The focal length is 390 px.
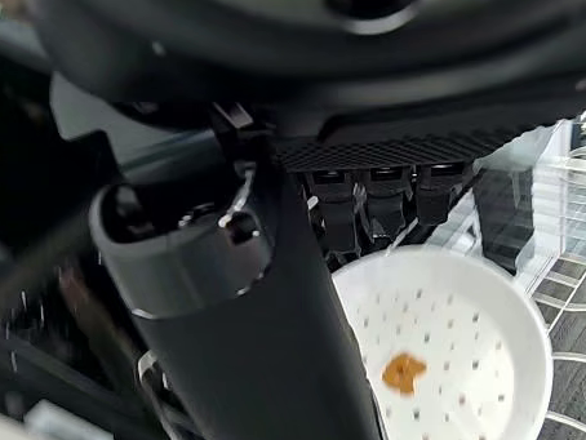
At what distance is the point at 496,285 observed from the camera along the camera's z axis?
253 millimetres

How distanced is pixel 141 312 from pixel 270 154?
32 millimetres

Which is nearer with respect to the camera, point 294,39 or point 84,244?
point 294,39

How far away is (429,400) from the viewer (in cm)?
24.6

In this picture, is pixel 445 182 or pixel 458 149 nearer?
pixel 458 149

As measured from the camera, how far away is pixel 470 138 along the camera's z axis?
2.71 inches

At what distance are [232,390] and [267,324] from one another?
16 millimetres

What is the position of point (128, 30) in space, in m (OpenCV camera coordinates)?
(-0.018, -0.020, 0.047)

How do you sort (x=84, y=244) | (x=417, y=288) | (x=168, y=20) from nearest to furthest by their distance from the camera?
(x=168, y=20) → (x=84, y=244) → (x=417, y=288)

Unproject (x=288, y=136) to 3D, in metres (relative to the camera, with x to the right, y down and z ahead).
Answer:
(-0.001, -0.013, 0.064)

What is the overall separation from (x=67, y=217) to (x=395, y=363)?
8.62 inches

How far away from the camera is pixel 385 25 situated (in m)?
0.044

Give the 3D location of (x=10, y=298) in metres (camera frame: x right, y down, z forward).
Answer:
(-0.132, 0.038, 0.197)

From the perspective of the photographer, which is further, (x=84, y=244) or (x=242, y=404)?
(x=84, y=244)

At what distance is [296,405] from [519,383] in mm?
226

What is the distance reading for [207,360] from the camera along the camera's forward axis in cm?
6.6

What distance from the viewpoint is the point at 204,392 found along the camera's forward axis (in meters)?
0.070

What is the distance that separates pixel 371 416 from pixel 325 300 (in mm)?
38

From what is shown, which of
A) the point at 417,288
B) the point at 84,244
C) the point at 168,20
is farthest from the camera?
the point at 417,288

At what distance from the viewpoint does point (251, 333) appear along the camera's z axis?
64mm

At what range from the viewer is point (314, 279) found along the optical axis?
69 millimetres

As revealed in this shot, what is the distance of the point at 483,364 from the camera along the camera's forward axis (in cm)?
24.7

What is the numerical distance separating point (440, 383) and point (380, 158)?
22.5cm
